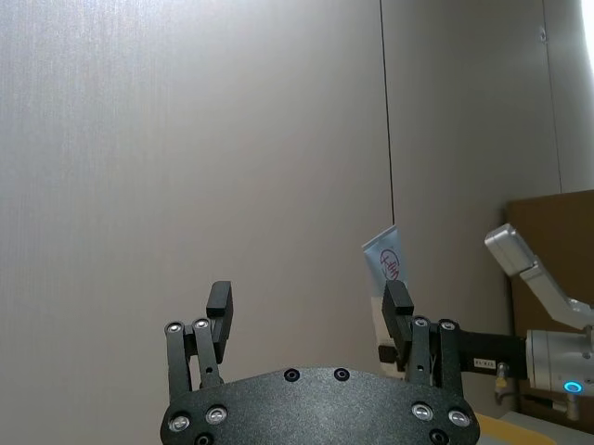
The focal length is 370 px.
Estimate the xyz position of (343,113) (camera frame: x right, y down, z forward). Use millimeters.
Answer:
(77, -179, 589)

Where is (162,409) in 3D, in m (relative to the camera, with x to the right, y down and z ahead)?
(-0.136, 0.190, 0.371)

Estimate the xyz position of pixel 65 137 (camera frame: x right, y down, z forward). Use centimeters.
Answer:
(-21.6, -8.1, 33.9)

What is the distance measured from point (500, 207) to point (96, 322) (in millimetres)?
932

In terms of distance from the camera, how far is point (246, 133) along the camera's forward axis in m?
0.468

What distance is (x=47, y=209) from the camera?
32.4cm

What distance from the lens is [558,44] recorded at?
1374mm

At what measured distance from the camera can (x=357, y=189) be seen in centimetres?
59.4

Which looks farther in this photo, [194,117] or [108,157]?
[194,117]

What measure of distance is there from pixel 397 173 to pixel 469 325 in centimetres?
37.9

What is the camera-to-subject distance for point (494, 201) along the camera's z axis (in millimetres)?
908

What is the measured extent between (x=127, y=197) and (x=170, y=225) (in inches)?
2.03

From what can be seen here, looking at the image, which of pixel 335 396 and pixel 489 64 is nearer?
pixel 335 396

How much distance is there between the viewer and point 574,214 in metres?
0.795

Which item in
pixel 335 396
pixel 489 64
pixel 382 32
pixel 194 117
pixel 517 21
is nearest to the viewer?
pixel 335 396

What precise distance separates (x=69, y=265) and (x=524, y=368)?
1.463 ft

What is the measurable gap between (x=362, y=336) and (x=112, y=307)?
372 mm

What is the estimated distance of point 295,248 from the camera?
19.77 inches

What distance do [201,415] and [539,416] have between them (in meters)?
1.000

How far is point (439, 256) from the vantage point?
72.8 centimetres

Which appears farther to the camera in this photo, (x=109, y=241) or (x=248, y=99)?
(x=248, y=99)

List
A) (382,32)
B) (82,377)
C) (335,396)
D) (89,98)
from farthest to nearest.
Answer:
(382,32)
(89,98)
(82,377)
(335,396)

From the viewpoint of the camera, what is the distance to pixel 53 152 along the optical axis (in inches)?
13.03
